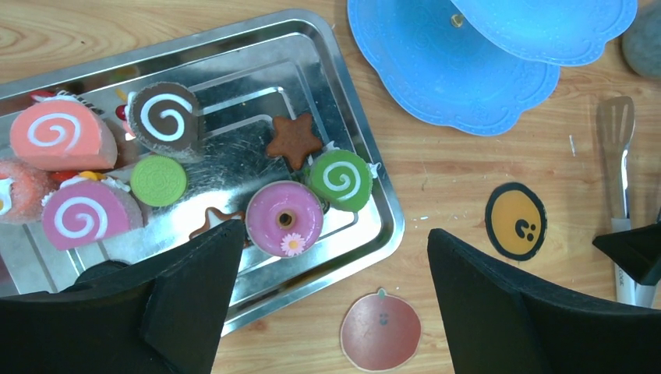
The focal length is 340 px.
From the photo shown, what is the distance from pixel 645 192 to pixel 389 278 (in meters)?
0.37

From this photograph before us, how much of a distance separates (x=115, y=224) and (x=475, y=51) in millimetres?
392

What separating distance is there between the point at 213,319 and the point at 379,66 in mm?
287

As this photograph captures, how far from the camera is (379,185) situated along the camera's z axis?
13.29 inches

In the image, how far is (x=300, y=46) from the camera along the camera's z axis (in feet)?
1.08

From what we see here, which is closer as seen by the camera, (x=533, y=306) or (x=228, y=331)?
(x=533, y=306)

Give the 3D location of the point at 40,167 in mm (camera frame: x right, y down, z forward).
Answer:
(-226, -17, 253)

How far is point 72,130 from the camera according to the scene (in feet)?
0.81

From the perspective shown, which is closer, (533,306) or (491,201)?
(533,306)

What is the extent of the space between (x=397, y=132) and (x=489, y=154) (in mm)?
115

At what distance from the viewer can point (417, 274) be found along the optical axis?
35.5 centimetres

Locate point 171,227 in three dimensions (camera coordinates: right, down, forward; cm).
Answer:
(-14.7, 3.3, 29.8)

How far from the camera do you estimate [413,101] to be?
34.2 cm

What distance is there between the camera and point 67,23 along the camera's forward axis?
283 mm

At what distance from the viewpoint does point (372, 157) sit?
33.4cm

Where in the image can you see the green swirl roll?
(341,179)

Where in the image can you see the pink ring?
(284,219)

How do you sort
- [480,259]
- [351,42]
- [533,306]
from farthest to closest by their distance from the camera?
[351,42] → [480,259] → [533,306]

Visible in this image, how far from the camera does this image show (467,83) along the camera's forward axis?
0.37 metres
